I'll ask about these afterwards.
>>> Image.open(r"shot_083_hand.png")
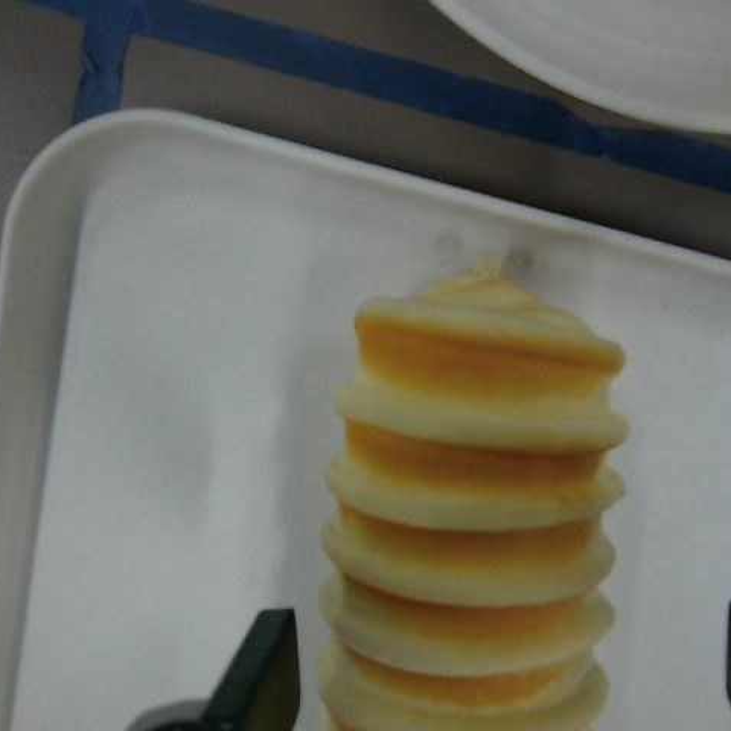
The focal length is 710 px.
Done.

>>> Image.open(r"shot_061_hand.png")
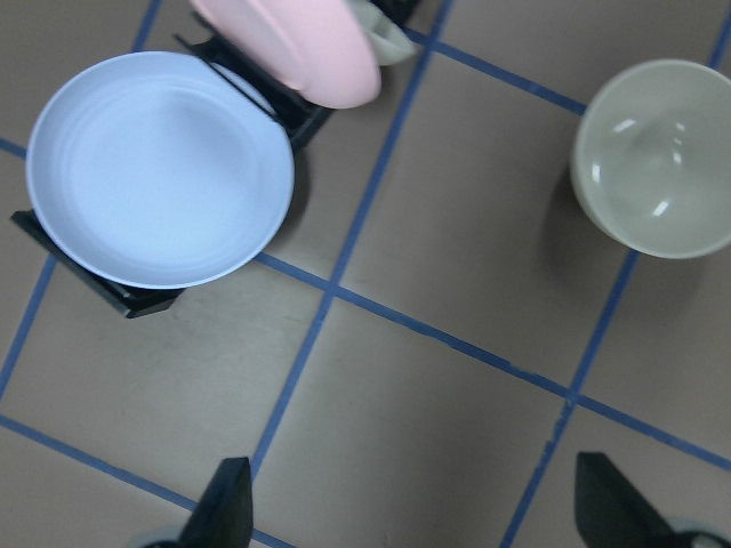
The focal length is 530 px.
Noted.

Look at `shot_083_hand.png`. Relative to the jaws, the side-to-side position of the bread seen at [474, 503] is 8 millimetres to the left.
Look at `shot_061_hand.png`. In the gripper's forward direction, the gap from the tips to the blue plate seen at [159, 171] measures 307 millimetres.
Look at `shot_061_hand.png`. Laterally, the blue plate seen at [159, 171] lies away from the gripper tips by 194 millimetres to the left.
